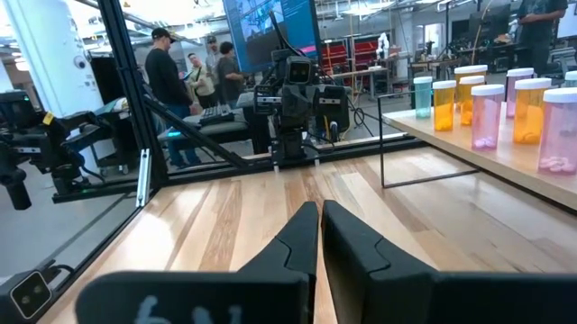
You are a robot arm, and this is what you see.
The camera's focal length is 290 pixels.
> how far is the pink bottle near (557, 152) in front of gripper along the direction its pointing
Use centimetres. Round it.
20
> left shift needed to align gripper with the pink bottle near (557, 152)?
No
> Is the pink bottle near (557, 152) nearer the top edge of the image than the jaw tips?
Yes
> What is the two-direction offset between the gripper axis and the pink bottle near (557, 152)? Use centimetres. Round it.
right: 28, down: 5
